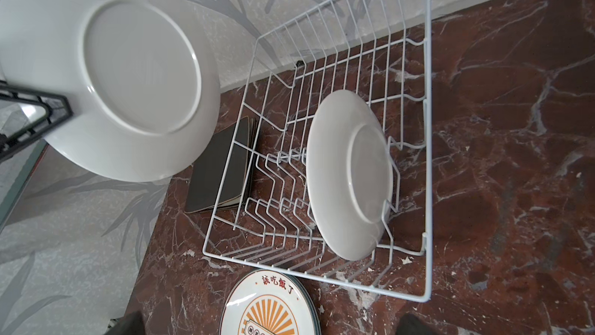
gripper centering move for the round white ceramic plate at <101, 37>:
left 120 mm; up 91 mm
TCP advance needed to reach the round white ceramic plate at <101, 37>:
153 mm
